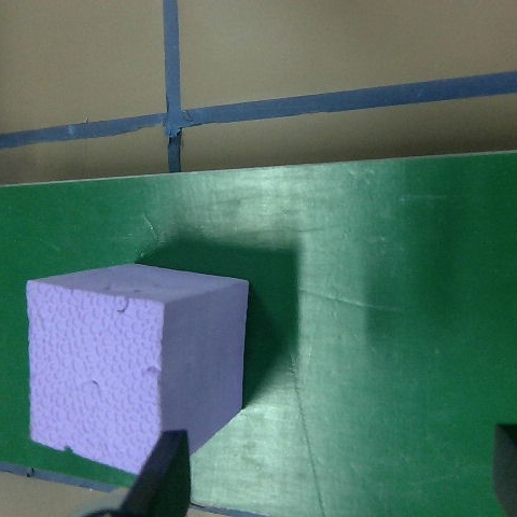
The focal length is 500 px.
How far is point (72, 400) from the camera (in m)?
0.19
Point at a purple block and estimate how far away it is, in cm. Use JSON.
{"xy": [137, 345], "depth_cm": 17.3}
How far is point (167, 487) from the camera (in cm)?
12.3
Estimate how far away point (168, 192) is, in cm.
22.1
